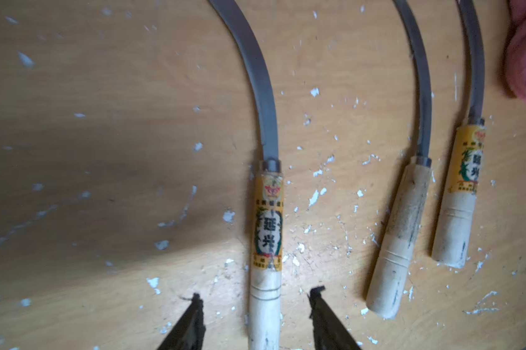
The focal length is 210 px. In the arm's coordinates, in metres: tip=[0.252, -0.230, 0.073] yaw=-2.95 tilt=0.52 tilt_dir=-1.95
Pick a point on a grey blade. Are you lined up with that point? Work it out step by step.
Grey blade: at (268, 115)
Where the gripper would land: (227, 256)
Offset right in the picture ≈ 0.032 m
Offset up in the picture ≈ 0.102 m
Picture right, in the arm's axes = (cos(yaw), sin(yaw)) = (cos(-2.95), sin(-2.95)) = (-0.982, -0.190)
Picture up, in the arm's axes = (-sin(yaw), cos(yaw)) = (0.190, -0.982)
Move = offset right · picture right + offset up · picture up = 0.032 · (-0.982, -0.190) + 0.102 · (0.190, -0.982) = (-0.012, -0.106) m
Target = tip + move = (0.252, -0.230) + (-0.012, -0.106) = (0.240, -0.336) m
Distance to move = √((-0.012)² + (-0.106)²) = 0.107 m
Lined up (within 0.02 m)? 0.107 ≥ 0.02, so no
